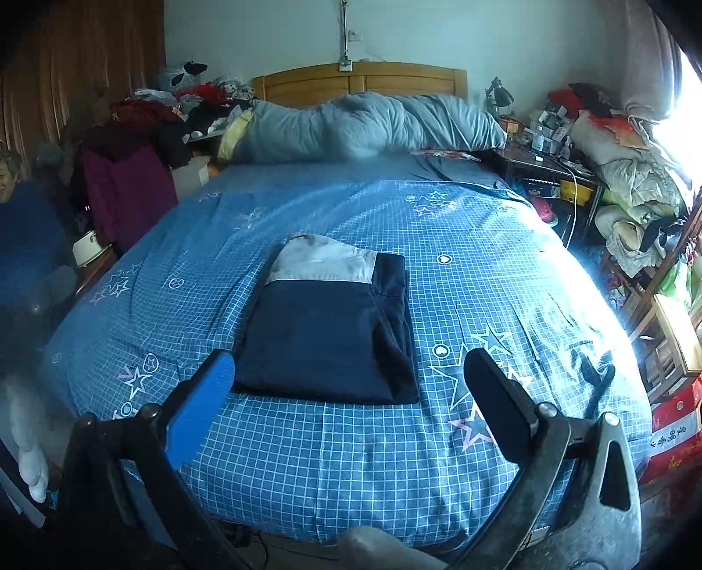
Can you tell how far the surface at (261, 221) is from the camera? Answer in a sentence.
=> The distance from the camera to the surface at (261, 221) comes out to 741 mm.
Can you tell how far the surface at (438, 98) is from the camera? Answer in a sentence.
=> The distance from the camera to the surface at (438, 98) comes out to 1109 mm.
Can you tell how far the folded garment at (329, 325) is from the camera? Answer in a sentence.
=> The distance from the camera to the folded garment at (329, 325) comes out to 385 mm.
Can you tell how far the blue checked bedspread at (461, 219) is from the camera? Answer in a sentence.
=> The distance from the camera to the blue checked bedspread at (461, 219) comes out to 677 mm.
Can you tell how far the surface at (503, 430) is from the camera? Answer in a sentence.
=> The distance from the camera to the surface at (503, 430) comes out to 68 mm.
Can you tell how far the surface at (453, 340) is from the camera? Answer in a sentence.
=> The distance from the camera to the surface at (453, 340) comes out to 377 mm.
